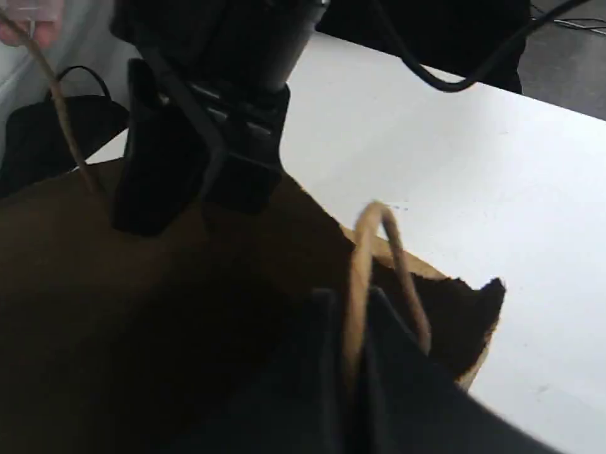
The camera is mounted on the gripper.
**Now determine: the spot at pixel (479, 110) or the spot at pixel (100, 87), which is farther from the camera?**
the spot at pixel (100, 87)

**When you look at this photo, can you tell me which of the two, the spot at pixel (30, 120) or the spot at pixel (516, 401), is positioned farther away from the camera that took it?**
the spot at pixel (30, 120)

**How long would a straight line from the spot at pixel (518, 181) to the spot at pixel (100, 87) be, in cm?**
116.5 cm

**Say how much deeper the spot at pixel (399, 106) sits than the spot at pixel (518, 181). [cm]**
9.2 cm

